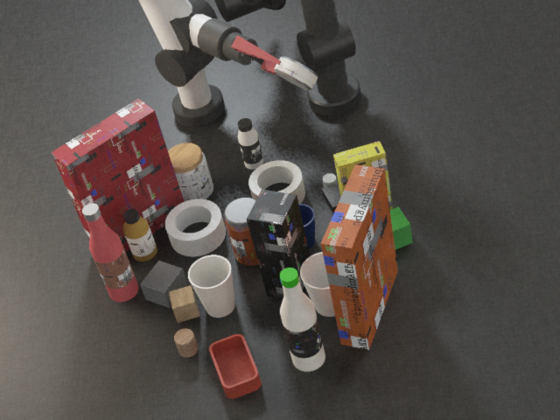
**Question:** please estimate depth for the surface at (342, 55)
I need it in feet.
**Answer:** 7.4 ft.

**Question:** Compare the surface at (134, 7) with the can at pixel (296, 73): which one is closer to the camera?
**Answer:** The can at pixel (296, 73).

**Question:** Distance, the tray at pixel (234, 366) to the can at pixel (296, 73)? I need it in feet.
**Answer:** 1.9 ft.

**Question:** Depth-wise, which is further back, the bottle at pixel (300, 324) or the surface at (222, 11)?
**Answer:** The surface at (222, 11).

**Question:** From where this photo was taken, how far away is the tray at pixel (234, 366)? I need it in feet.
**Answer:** 6.3 ft.

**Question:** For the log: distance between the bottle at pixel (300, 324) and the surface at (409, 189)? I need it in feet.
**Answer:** 1.6 ft.

